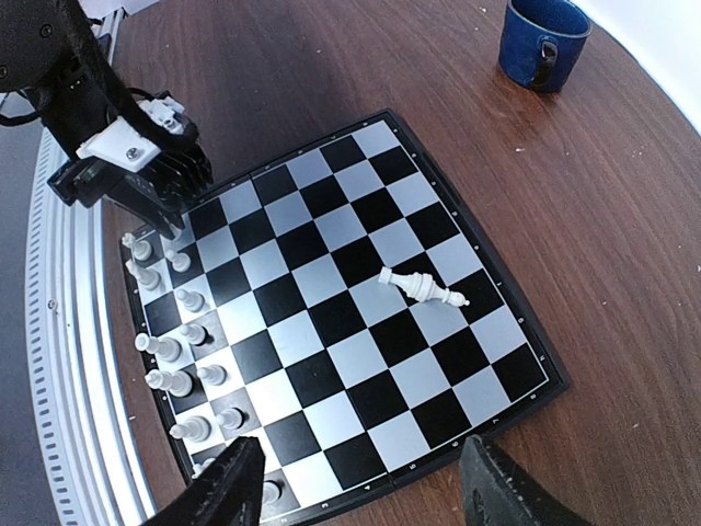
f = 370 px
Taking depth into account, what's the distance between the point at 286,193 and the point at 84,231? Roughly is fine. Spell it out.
twenty-four centimetres

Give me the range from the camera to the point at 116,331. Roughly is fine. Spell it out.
twenty-eight centimetres

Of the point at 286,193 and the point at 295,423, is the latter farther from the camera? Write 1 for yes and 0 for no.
0

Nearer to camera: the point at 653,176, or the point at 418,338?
the point at 418,338

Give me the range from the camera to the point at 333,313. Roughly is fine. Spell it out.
twenty-six centimetres

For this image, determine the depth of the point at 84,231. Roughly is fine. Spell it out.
thirty-three centimetres

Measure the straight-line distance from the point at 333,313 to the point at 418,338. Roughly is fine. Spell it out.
six centimetres

